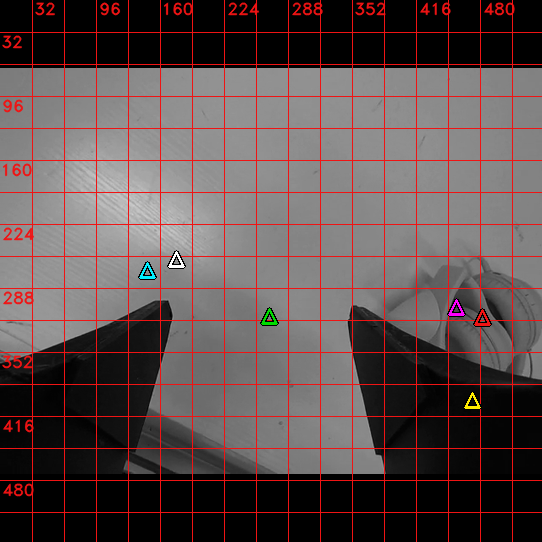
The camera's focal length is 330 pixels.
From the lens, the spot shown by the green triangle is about 322 mm away.
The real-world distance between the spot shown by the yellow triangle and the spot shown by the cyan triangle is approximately 274 mm.
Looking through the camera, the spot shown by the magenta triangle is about 332 mm away.
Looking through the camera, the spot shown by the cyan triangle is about 289 mm away.
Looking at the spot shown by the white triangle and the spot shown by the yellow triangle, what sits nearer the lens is the spot shown by the yellow triangle.
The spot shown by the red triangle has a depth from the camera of 317 mm.
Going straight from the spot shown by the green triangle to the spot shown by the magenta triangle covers 187 mm.
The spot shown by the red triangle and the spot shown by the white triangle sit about 295 mm from each other.
